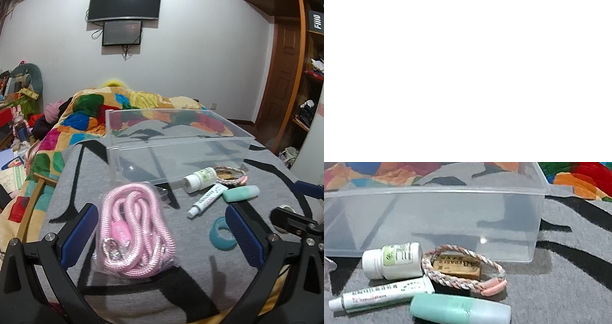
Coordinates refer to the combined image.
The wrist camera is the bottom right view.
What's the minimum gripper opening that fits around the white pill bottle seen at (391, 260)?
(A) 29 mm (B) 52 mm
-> A
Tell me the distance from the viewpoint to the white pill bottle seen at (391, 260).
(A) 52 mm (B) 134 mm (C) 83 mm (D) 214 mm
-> D
